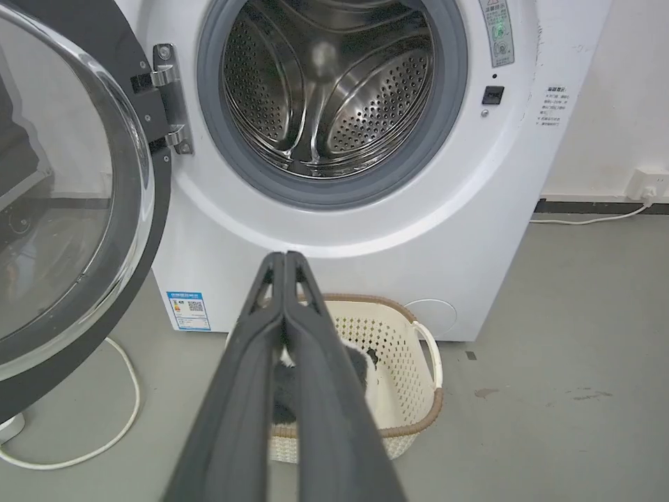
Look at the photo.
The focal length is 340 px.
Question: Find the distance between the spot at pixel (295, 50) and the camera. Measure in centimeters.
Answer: 70.6 cm

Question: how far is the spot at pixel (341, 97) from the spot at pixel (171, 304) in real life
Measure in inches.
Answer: 22.5 in

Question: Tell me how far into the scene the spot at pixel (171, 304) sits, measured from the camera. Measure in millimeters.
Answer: 621 mm

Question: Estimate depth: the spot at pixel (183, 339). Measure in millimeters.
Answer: 690 mm

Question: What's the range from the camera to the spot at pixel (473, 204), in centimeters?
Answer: 50.6 cm

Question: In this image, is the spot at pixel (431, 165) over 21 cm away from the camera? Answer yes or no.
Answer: Yes

